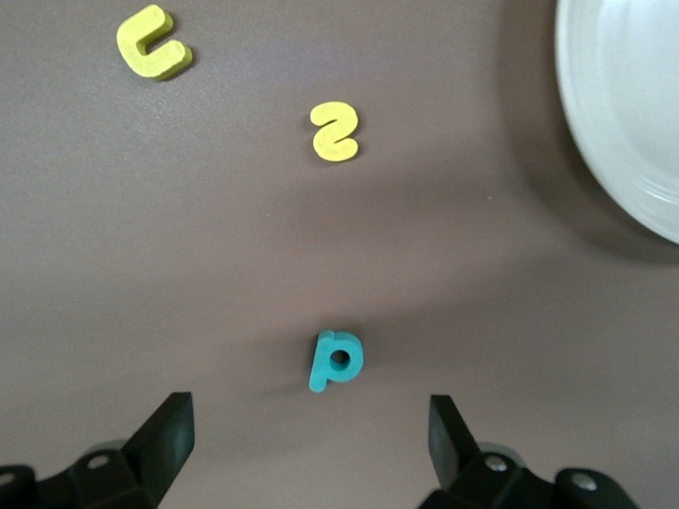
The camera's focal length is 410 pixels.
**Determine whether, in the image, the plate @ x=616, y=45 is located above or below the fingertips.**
The plate @ x=616, y=45 appears above the fingertips in the image.

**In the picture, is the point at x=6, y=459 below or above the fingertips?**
In the picture, the point at x=6, y=459 is below the fingertips.

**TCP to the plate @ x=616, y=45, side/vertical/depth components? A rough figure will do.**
Approximately 13 cm to the right, 15 cm up and 2 cm forward.

